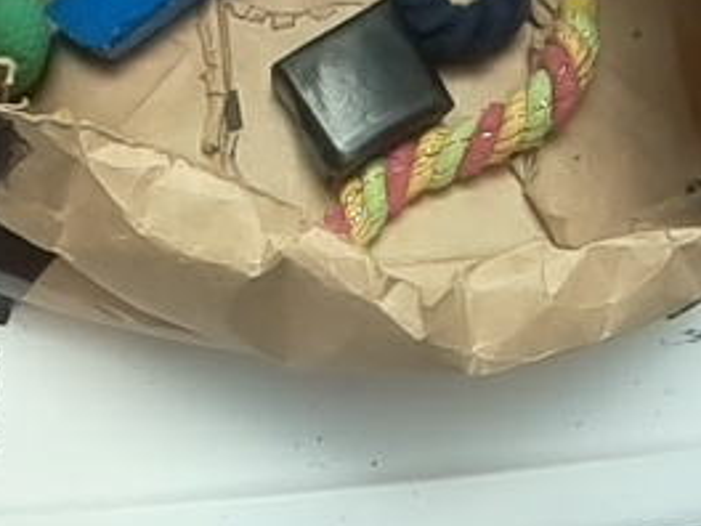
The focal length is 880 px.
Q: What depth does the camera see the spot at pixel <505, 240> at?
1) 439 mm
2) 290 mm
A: 2)
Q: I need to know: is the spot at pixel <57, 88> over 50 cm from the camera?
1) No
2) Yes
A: 1)
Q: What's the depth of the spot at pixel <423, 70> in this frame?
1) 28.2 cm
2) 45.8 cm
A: 1)
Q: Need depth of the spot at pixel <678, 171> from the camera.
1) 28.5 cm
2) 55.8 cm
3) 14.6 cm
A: 1)
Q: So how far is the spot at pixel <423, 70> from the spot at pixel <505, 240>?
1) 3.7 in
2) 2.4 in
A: 2)
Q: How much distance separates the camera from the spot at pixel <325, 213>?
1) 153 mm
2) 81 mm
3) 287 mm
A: 3)
